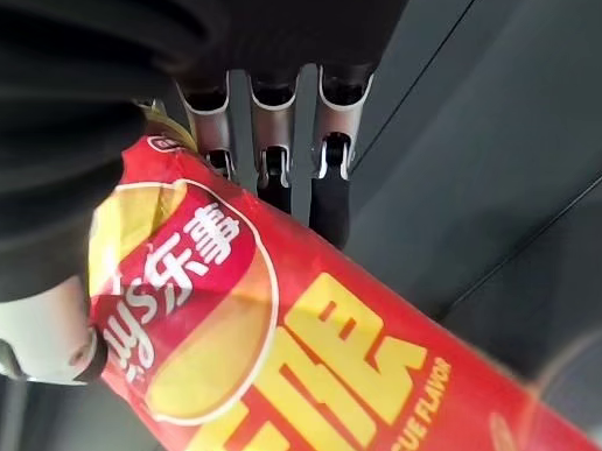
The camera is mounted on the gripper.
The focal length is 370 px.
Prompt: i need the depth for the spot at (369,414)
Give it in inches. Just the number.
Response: 3.3

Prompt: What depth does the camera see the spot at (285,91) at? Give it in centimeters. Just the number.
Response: 10.8

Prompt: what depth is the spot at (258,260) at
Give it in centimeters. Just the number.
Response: 8.9

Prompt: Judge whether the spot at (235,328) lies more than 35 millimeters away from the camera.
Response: Yes.

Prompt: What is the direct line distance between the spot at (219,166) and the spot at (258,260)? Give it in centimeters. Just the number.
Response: 4.8

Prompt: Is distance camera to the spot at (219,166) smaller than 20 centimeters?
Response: Yes.

